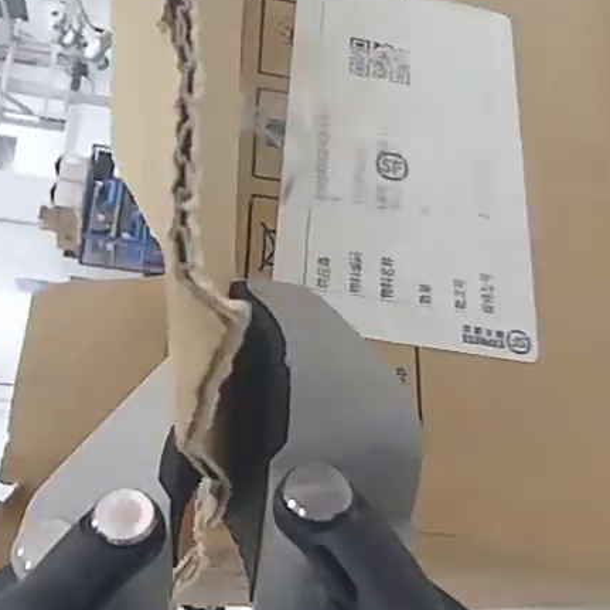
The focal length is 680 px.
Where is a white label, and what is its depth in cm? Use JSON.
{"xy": [405, 205], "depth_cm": 18.9}
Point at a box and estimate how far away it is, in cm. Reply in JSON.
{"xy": [607, 470], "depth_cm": 16.8}
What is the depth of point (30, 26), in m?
6.202
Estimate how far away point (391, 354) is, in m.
0.175
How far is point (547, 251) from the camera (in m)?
0.189
